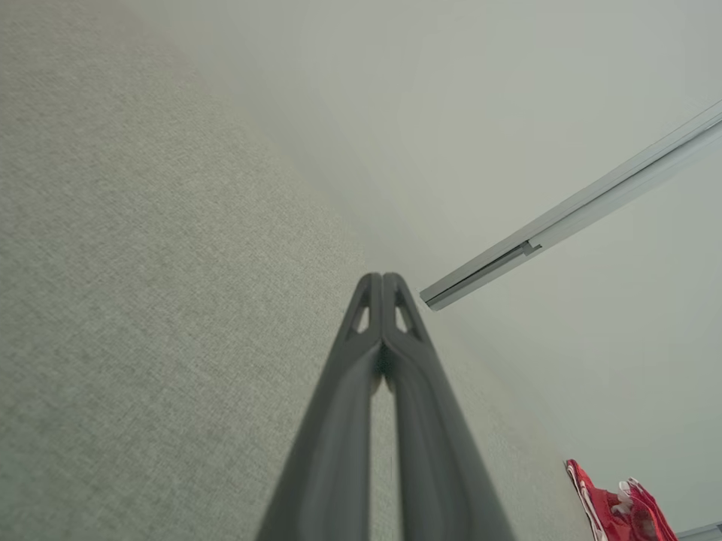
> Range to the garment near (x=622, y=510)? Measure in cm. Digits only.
49.6
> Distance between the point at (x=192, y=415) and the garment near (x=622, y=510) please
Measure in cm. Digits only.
61.5
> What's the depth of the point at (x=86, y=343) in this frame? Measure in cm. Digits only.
17.2
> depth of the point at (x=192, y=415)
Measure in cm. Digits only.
18.7
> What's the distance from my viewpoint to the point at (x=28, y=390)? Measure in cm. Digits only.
14.9
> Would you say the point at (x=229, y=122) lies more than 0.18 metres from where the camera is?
Yep.
